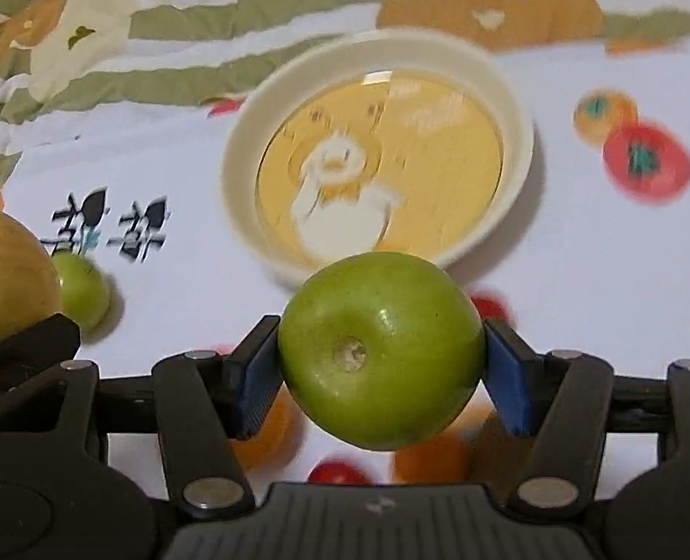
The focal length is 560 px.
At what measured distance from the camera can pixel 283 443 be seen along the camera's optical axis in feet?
1.000

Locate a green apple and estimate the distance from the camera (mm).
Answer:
(381, 350), 117 mm

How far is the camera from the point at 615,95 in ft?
1.125

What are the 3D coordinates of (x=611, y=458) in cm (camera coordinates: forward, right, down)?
(24.7, 12.7, 9.1)

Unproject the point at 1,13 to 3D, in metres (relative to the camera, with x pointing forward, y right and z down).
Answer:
(1.022, -0.803, -0.572)

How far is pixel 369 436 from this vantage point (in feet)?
0.396

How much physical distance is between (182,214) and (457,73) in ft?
0.716

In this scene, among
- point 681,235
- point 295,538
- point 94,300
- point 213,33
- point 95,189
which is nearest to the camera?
point 295,538

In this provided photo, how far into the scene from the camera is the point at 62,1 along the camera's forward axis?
0.938m

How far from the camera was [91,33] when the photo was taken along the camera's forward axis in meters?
0.883

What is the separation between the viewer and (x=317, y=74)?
394 mm

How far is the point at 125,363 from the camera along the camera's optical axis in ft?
1.162

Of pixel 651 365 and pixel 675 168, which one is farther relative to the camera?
pixel 675 168

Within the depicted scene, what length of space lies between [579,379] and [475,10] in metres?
0.685

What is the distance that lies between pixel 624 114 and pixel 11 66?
1.058 m

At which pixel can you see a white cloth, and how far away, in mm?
(675, 259), 286 mm

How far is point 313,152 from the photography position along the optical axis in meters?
0.380

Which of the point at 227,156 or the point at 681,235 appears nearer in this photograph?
the point at 681,235

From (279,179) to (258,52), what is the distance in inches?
17.77

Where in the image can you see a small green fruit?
(84, 289)
